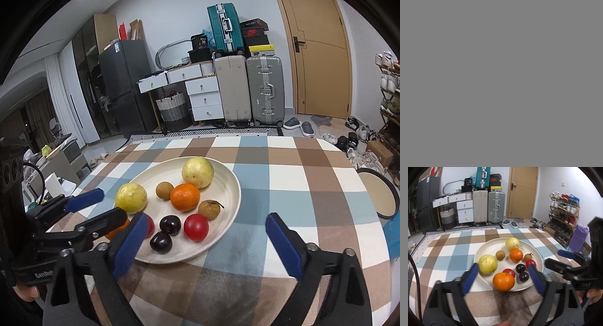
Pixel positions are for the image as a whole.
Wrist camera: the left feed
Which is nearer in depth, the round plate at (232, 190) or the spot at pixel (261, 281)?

The spot at pixel (261, 281).

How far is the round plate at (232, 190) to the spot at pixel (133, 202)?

6.0 in.

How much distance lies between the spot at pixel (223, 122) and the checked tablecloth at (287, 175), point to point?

78.4 in.

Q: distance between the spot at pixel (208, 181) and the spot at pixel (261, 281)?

6.4 in.

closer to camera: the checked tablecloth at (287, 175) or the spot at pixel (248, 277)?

The spot at pixel (248, 277).

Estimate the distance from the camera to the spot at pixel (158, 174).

11.8 in.

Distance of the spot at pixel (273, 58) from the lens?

54.2 in.

